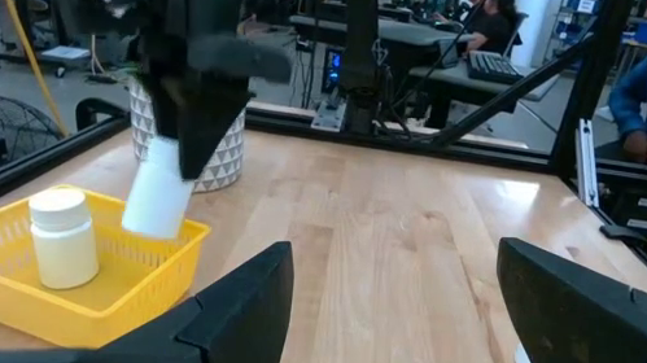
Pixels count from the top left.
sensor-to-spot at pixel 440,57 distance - 1225 millimetres
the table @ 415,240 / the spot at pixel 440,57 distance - 899 millimetres
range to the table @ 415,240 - 477 millimetres
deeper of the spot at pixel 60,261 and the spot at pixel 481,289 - the spot at pixel 481,289
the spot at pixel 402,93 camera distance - 1256 millimetres
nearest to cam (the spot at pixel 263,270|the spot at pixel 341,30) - the spot at pixel 263,270
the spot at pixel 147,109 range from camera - 476 millimetres
